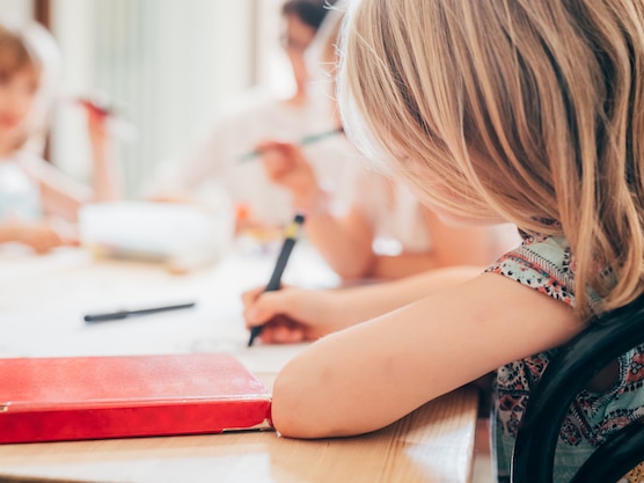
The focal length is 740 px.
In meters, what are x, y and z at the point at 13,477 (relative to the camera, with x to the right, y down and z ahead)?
(-0.18, 0.13, 0.42)

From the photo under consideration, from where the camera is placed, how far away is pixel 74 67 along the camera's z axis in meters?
2.94

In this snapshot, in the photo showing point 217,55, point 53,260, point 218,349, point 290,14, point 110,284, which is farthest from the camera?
point 217,55

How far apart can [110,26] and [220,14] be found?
1.42 feet

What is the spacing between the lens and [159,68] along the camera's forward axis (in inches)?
110

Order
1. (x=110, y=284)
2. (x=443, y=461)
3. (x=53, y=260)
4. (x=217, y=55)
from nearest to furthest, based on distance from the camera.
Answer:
(x=443, y=461), (x=110, y=284), (x=53, y=260), (x=217, y=55)

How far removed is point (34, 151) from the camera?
7.99ft

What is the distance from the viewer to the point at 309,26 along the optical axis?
1834mm

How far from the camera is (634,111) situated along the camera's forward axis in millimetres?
487

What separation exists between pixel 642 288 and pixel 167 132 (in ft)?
8.47

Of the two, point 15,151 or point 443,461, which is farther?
point 15,151

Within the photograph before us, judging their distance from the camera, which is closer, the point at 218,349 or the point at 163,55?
the point at 218,349

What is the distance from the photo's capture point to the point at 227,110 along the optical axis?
7.38ft

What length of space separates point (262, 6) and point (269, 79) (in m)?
0.26

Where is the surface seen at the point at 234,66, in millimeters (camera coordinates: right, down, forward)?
(-331, -663, 2806)

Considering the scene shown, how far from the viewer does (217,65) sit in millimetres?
2786

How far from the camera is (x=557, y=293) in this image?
46 centimetres

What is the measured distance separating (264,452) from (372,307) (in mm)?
324

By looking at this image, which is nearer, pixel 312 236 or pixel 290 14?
pixel 312 236

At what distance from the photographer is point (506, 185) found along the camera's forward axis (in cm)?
53

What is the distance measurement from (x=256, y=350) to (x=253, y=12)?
223cm

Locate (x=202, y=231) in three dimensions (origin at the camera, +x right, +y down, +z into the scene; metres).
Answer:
(-0.19, -0.02, 1.20)

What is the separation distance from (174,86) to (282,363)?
2320 mm
